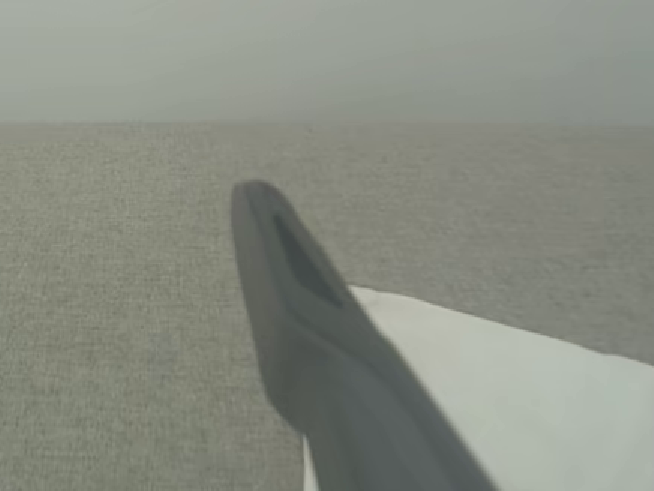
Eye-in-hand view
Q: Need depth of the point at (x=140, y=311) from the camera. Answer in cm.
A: roughly 24.9 cm
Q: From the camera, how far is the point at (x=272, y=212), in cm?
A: roughly 9.7 cm
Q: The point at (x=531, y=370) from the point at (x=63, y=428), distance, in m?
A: roughly 0.142 m
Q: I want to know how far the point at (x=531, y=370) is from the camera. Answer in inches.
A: roughly 9.9 in
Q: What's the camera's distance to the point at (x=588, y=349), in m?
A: roughly 0.266 m
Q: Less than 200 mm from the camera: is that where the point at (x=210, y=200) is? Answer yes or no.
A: no
